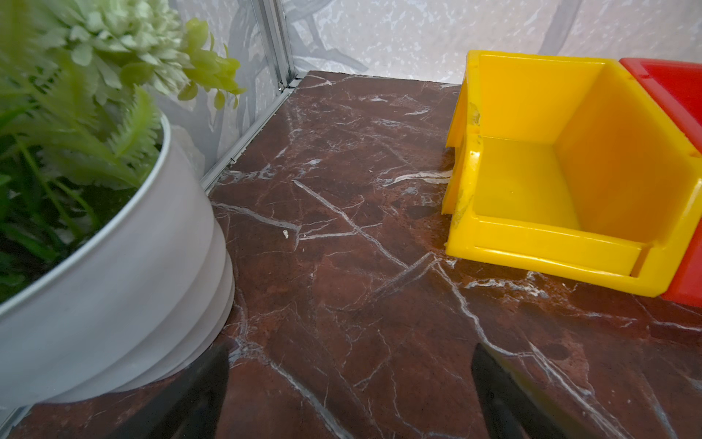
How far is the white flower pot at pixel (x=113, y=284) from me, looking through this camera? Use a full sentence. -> In camera coordinates, the white flower pot at pixel (x=113, y=284) has a depth of 82 mm.
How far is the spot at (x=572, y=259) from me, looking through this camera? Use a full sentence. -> In camera coordinates, the spot at (x=572, y=259) has a depth of 150 mm.
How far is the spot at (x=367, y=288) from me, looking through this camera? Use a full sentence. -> In camera coordinates, the spot at (x=367, y=288) has a depth of 183 mm.
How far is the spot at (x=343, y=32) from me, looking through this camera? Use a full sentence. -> In camera coordinates, the spot at (x=343, y=32) has a depth of 380 mm.
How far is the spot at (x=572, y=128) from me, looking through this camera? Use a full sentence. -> In camera coordinates, the spot at (x=572, y=128) has a depth of 235 mm.
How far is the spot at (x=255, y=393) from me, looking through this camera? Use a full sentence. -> In camera coordinates, the spot at (x=255, y=393) has a depth of 148 mm.
